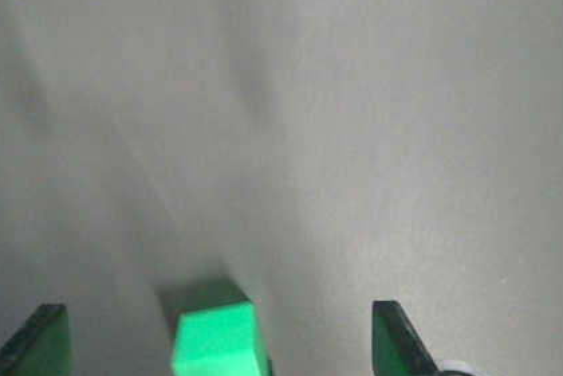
**At which pixel can you see a green cube, and how far away, in inches?**
(217,361), 8.1 inches

